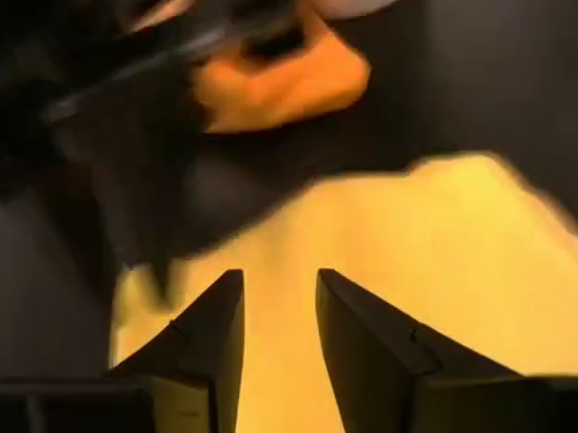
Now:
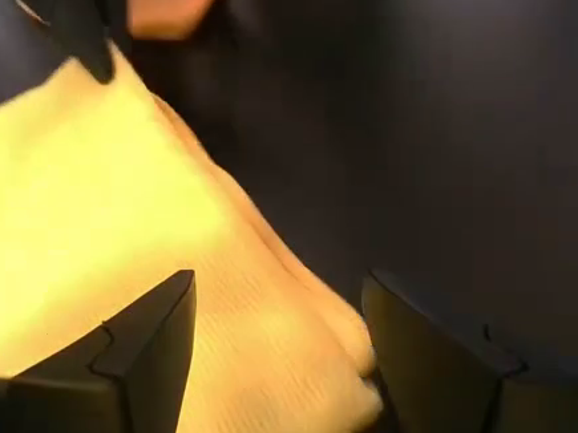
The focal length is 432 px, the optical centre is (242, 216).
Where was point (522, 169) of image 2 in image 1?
out of view
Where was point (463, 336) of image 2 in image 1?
on the gripper
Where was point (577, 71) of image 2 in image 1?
out of view
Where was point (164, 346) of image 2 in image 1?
on the gripper
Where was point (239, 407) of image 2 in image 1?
out of view
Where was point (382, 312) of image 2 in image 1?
on the gripper
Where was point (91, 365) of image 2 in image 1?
on the gripper
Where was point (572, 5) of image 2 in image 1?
out of view
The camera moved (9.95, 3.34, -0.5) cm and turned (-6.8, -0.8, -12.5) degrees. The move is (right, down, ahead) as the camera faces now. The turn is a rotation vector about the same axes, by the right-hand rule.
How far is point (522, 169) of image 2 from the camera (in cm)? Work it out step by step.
Same point in image 1: out of view, so can't triangulate
Estimated depth ≈ 15.3 cm
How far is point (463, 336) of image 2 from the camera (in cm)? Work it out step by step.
Same point in image 1: it moves with the camera, so can't triangulate
Estimated depth ≈ 6.9 cm
